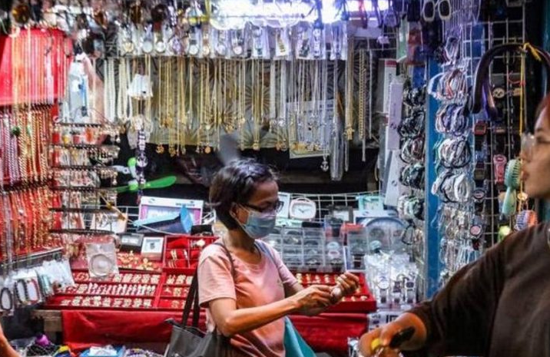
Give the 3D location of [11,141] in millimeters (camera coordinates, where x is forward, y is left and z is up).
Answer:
(3916, 1305, 182)

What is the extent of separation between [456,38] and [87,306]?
234cm

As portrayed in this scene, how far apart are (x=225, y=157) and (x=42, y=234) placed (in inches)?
88.2

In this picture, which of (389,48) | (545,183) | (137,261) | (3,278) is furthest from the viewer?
(389,48)

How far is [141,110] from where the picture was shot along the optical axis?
6148 mm

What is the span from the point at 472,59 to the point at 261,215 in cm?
139

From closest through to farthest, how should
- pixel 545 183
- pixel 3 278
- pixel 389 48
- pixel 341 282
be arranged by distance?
pixel 545 183 → pixel 341 282 → pixel 3 278 → pixel 389 48

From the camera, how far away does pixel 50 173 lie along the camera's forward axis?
14.1 ft

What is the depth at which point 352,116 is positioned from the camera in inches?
240

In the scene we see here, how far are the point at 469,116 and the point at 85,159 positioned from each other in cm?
212

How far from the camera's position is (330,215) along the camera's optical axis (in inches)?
216

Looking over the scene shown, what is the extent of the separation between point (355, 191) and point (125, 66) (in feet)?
6.76

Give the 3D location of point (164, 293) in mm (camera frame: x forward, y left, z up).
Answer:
(4285, 604, -632)

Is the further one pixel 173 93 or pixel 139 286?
pixel 173 93

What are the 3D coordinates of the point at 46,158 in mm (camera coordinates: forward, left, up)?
(4301, 1244, 108)

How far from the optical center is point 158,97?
20.1 ft

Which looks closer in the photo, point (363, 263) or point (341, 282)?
point (341, 282)

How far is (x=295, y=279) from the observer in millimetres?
3180

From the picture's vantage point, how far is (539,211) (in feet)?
10.4

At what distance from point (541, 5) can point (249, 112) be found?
10.4 ft

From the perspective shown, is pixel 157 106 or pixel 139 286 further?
pixel 157 106

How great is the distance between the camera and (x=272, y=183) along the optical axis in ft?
9.77

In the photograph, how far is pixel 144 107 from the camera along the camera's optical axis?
20.1 ft
